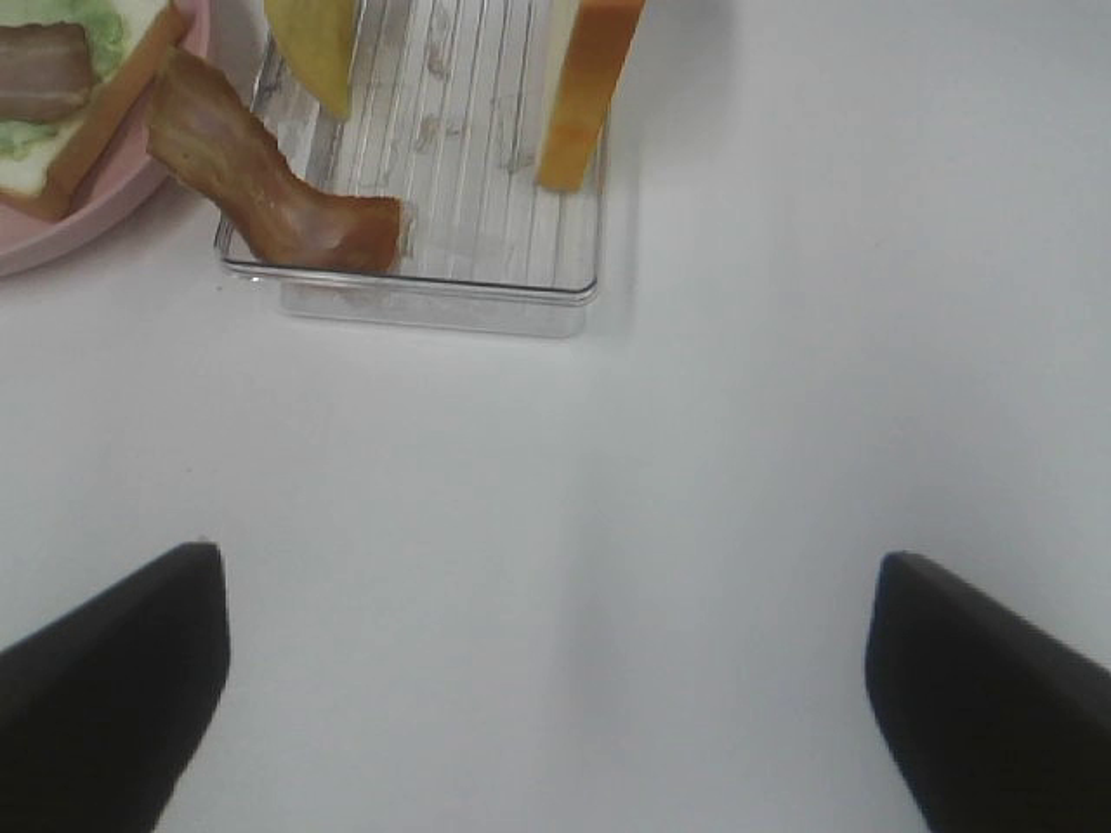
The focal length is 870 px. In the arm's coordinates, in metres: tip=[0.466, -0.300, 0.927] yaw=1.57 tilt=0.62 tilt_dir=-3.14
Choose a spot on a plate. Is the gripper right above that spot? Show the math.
Plate: pixel (125, 177)
Where the gripper would land: (545, 608)
Error right in the picture ≈ -0.156 m
Error up in the picture ≈ 0.157 m
Picture right, in the arm's axes = (cos(yaw), sin(yaw)) = (cos(1.57), sin(1.57)) = (0.001, 1.000)
Picture up, in the arm's axes = (-sin(yaw), cos(yaw)) = (-1.000, 0.001)
Move = error right × picture right + error up × picture up = -0.156 × (0.001, 1.000) + 0.157 × (-1.000, 0.001) = (-0.157, -0.156) m
Target = tip + move = (0.466, -0.300) + (-0.157, -0.156) = (0.309, -0.456) m
Distance to move = √((-0.157)² + (-0.156)²) = 0.221 m
Lined up (within 0.02 m)? 0.221 ≥ 0.02, so no
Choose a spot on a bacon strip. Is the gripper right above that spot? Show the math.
Bacon strip: pixel (210, 139)
Where the gripper would land: (545, 608)
Error right in the picture ≈ -0.110 m
Error up in the picture ≈ 0.150 m
Picture right, in the arm's axes = (cos(yaw), sin(yaw)) = (cos(1.57), sin(1.57)) = (0.001, 1.000)
Picture up, in the arm's axes = (-sin(yaw), cos(yaw)) = (-1.000, 0.001)
Move = error right × picture right + error up × picture up = -0.110 × (0.001, 1.000) + 0.150 × (-1.000, 0.001) = (-0.150, -0.110) m
Target = tip + move = (0.466, -0.300) + (-0.150, -0.110) = (0.316, -0.410) m
Distance to move = √((-0.150)² + (-0.110)²) = 0.186 m
Lined up (within 0.02 m)? 0.186 ≥ 0.02, so no
